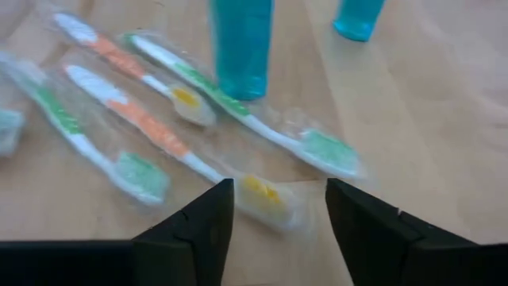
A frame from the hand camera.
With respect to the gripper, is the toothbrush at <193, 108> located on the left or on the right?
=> Left, that's it.
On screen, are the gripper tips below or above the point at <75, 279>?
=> The gripper tips appear above the point at <75, 279> in the image.
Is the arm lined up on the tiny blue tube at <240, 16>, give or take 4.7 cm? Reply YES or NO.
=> NO
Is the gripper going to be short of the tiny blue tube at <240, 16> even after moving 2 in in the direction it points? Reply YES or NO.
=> NO
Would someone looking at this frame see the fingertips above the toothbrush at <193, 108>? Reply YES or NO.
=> NO.
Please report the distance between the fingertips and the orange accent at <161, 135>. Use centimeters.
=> Looks like 7.7 cm.
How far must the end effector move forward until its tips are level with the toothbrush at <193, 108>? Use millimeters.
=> Around 59 mm to go.
